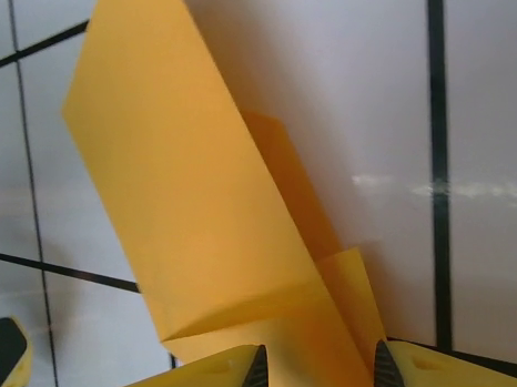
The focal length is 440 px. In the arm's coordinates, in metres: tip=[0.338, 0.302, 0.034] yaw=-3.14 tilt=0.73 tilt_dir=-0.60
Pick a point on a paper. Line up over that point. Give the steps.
Paper: pixel (318, 378)
Spot straight below the gripper: (341, 354)
Gap right in the picture ≈ -0.008 m
Gap up in the picture ≈ -0.008 m
Picture right, in the arm's axes = (cos(yaw), sin(yaw)) = (cos(-3.14), sin(-3.14)) = (-1.000, -0.002)
Picture up, in the arm's axes = (-sin(yaw), cos(yaw)) = (0.002, -1.000)
Move = gap right × picture right + gap up × picture up = -0.008 × (-1.000, -0.002) + (-0.008) × (0.002, -1.000) = (0.008, 0.008) m
Goal = tip + move = (0.338, 0.302) + (0.008, 0.008) = (0.346, 0.310) m
Length of the move = √(0.008² + 0.008²) = 0.011 m
Already lined up (within 0.02 m)? 0.011 < 0.02, so yes
